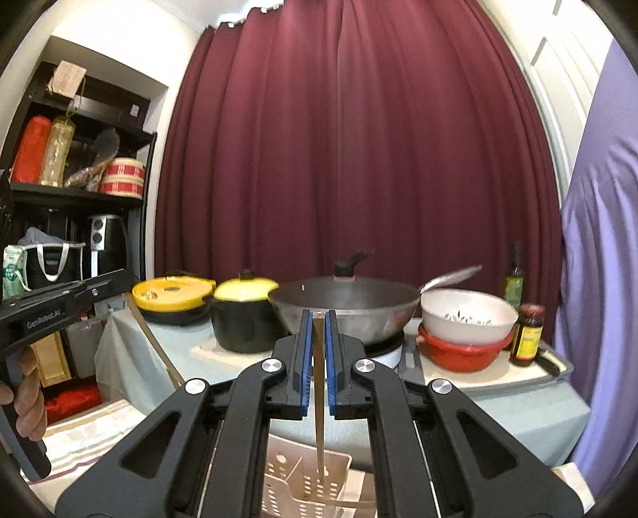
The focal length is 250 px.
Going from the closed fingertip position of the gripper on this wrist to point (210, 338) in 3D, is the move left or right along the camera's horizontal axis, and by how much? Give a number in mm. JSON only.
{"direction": "left", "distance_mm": 321}

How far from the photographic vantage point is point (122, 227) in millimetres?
832

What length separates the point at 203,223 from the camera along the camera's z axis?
1.065 meters

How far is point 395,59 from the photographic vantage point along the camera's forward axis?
2.439ft

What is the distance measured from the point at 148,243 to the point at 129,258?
0.128 metres

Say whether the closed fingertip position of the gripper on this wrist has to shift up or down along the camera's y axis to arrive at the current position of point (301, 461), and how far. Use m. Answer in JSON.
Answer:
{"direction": "down", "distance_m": 0.218}

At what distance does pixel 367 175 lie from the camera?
31.79 inches

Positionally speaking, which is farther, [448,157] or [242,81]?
[242,81]

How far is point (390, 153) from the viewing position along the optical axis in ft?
2.533

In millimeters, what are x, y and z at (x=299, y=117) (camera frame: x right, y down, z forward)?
(-82, -567, 878)

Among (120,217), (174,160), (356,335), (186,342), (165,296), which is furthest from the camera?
(174,160)

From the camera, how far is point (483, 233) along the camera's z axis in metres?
0.709

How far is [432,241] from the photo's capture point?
771 mm

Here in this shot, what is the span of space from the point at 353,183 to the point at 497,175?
0.535m

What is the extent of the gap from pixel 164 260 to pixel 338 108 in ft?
3.483

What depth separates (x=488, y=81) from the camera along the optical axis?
0.562 m

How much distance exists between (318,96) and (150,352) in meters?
1.082

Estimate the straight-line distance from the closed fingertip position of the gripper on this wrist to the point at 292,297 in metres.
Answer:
0.333

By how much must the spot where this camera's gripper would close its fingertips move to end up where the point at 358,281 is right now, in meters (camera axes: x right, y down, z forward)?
(0.081, 0.013, 0.383)

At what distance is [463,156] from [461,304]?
524 mm

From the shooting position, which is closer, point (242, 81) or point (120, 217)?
point (120, 217)

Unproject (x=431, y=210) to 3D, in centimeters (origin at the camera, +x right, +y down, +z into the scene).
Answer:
(38.1, -16.0, 76.5)

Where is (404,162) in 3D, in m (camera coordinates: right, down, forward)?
(0.299, -0.332, 0.779)

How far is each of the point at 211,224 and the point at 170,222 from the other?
238mm

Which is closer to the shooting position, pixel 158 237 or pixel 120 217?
pixel 120 217

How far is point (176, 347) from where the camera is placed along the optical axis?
21.48 inches

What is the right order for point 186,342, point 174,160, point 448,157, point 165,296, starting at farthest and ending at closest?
1. point 174,160
2. point 448,157
3. point 165,296
4. point 186,342
